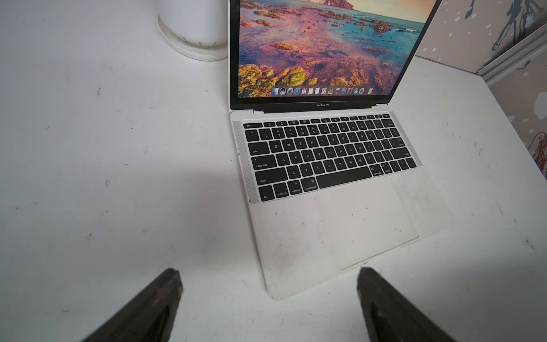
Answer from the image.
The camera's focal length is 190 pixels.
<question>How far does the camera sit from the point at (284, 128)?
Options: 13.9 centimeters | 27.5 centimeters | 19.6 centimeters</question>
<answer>27.5 centimeters</answer>
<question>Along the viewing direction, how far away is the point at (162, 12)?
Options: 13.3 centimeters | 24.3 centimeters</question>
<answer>24.3 centimeters</answer>
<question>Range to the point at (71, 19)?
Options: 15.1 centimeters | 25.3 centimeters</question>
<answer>25.3 centimeters</answer>
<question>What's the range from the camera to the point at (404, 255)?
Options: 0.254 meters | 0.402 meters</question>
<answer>0.254 meters</answer>
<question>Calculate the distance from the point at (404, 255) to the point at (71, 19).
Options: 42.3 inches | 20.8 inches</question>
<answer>20.8 inches</answer>
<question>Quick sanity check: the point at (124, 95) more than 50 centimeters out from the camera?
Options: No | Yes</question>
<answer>No</answer>
